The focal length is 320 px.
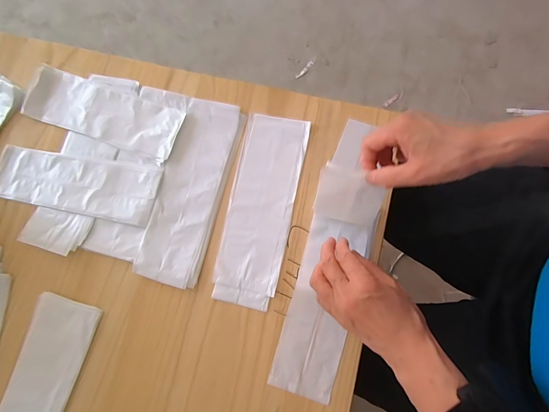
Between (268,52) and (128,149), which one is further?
(268,52)

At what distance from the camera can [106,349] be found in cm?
42.6

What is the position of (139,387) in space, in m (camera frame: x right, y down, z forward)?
(-0.169, 0.227, 0.405)

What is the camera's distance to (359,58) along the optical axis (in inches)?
38.57

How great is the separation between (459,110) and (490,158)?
796mm

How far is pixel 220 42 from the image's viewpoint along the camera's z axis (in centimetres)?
103.8

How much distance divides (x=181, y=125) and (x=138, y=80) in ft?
0.361

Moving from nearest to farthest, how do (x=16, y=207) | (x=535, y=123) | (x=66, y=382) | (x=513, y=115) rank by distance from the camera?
1. (x=535, y=123)
2. (x=66, y=382)
3. (x=16, y=207)
4. (x=513, y=115)

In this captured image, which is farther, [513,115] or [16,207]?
[513,115]

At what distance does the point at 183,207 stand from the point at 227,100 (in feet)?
0.551

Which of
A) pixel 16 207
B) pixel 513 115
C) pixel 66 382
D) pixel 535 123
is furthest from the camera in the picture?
pixel 513 115

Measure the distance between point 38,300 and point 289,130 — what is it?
40.3 centimetres

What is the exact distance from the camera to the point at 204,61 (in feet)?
3.399

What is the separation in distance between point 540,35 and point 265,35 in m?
0.815

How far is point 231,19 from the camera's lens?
103.2 cm

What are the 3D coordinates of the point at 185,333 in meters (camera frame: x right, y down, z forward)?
(-0.116, 0.165, 0.420)

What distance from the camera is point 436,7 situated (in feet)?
3.328

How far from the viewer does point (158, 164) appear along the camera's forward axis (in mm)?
461

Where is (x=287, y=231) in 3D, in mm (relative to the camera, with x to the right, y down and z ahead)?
(17, 35, 435)

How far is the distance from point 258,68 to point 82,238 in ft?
2.542

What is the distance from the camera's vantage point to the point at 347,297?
1.031 ft

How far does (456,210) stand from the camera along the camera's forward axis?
0.426 metres

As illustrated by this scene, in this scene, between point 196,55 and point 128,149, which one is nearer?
point 128,149
